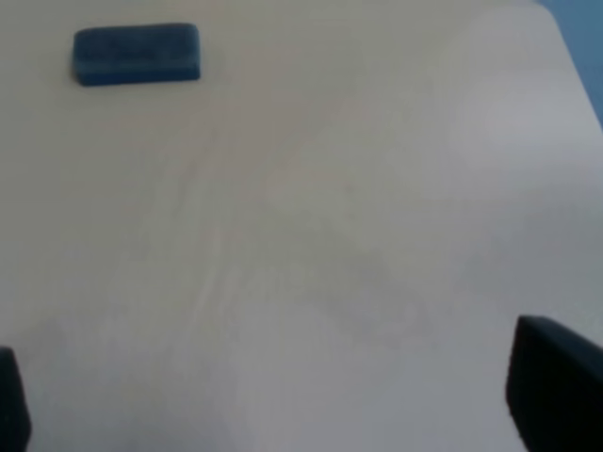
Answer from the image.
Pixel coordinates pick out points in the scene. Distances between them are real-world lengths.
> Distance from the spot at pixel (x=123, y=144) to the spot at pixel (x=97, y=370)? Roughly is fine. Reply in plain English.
Around 195 millimeters, point to point.
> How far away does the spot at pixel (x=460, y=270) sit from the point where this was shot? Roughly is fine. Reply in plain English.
Depth: 428 millimeters.
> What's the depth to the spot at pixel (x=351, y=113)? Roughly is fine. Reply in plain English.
Approximately 514 millimeters.
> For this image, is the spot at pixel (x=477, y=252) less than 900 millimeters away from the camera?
Yes
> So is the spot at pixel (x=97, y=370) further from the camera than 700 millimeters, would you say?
No
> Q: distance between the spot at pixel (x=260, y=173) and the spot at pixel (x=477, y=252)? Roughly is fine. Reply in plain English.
They're about 181 millimeters apart.
